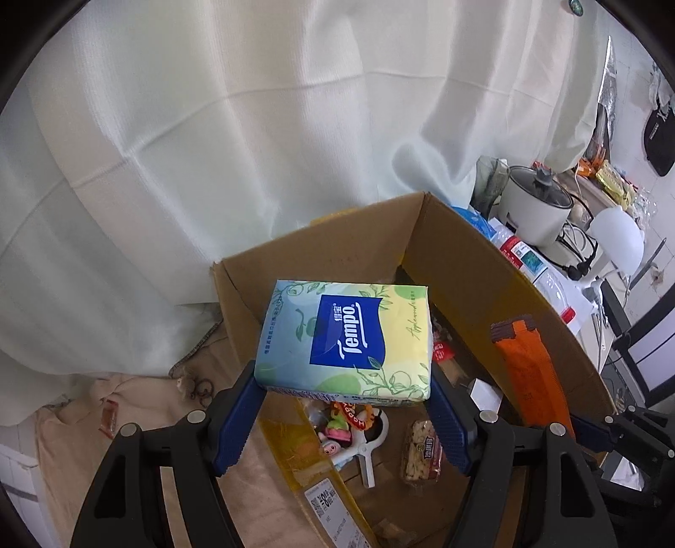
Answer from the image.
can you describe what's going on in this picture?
a gripper is holding a pack of tissues above an open cardboard box with a few small items inside. there's a white curtain behind it, and on the right a cluttered surface with a white cooking pot, a plastic bottle and some cables.
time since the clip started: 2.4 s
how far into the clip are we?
we're 2.4 s into the clip.
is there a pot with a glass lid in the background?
yes, there's a white pot with a glass lid on the right.
Seen from the camera, which is farther off, the Tempo tissue pack at 350,342 or the spot at 202,299?
the spot at 202,299
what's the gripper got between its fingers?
it's holding a blue, green and yellow tempo tissue pack.
How far do you reckon the Tempo tissue pack at 350,342 is from the spot at 132,366 (centimeters)? Round it.
37 cm
